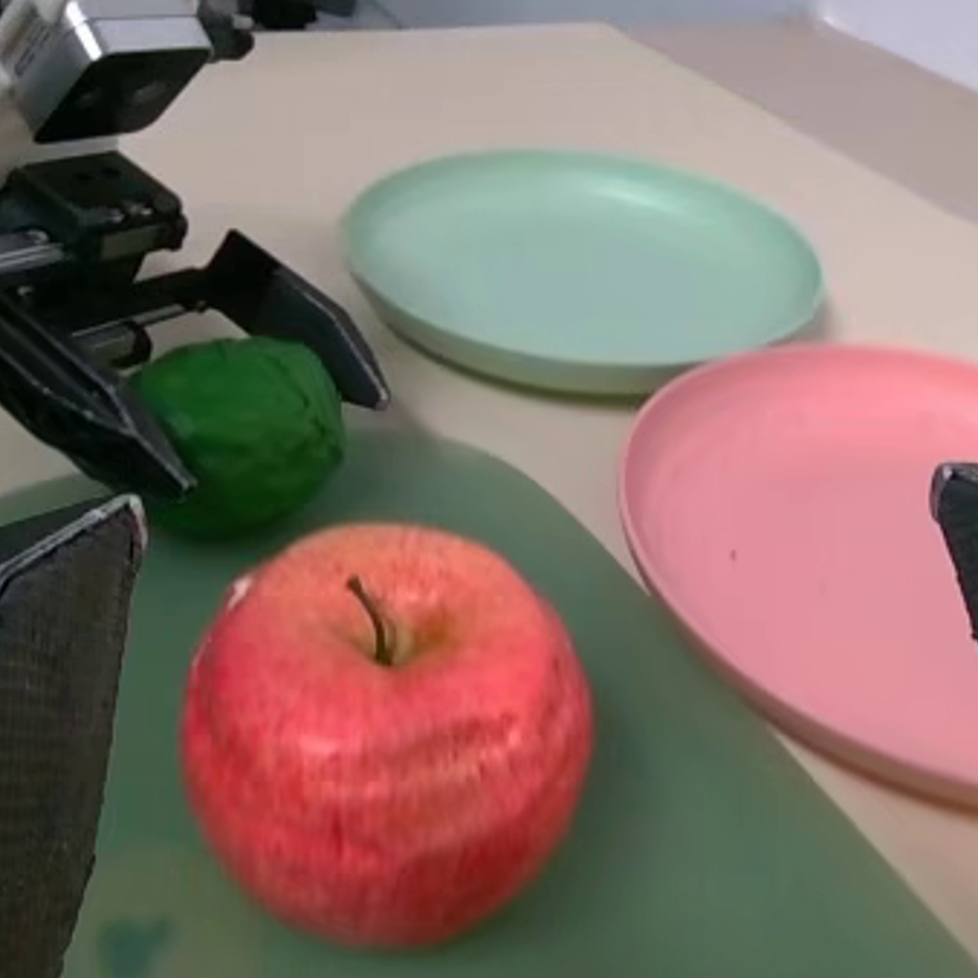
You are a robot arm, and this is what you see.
Would turning the camera to the left make the dark green fruit located at (247, 406) drift toward the edge of the frame?
No
Sorting objects by depth in ascending order, with depth measured from the camera, which comes last, the apple or the dark green fruit located at (247, 406)?
The dark green fruit
If the gripper always grabs whichever remaining object is closest to the camera, would it grab the dark green fruit located at (247, 406) earlier than the apple?
No
